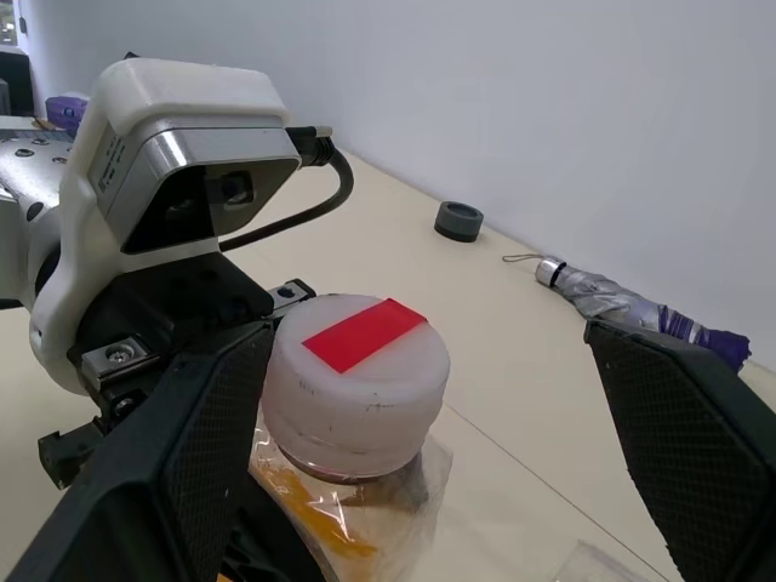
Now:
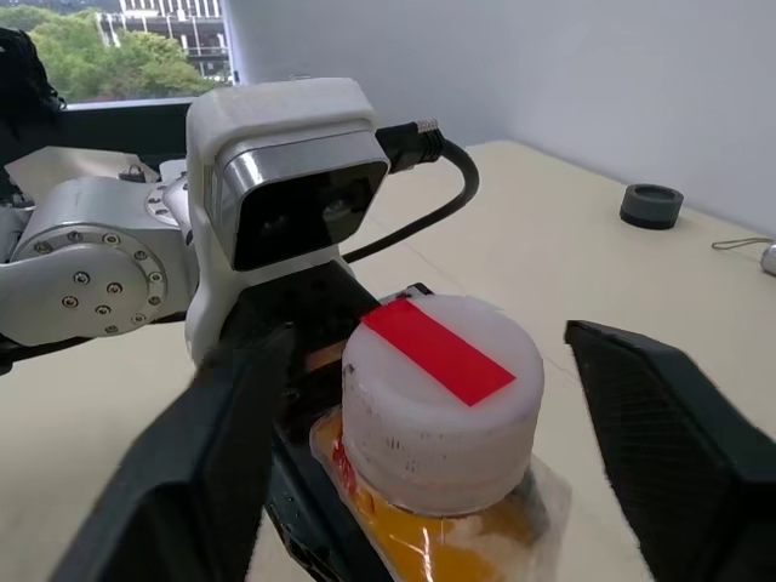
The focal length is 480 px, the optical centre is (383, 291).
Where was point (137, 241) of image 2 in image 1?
out of view
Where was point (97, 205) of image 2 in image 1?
out of view
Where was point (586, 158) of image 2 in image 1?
[406, 173]
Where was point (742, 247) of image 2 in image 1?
[523, 261]
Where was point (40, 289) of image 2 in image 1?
out of view
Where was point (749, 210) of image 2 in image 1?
[528, 232]
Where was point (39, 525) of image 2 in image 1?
out of view
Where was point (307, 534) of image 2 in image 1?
on the gripper
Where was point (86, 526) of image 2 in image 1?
on the gripper
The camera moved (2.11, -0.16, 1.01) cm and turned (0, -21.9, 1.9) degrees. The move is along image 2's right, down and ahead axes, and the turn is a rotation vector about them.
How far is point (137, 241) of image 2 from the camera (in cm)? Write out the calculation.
In image 1: out of view, so can't triangulate
Estimated depth ≈ 18.7 cm
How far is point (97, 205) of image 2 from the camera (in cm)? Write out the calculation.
In image 1: out of view, so can't triangulate
Estimated depth ≈ 19.1 cm
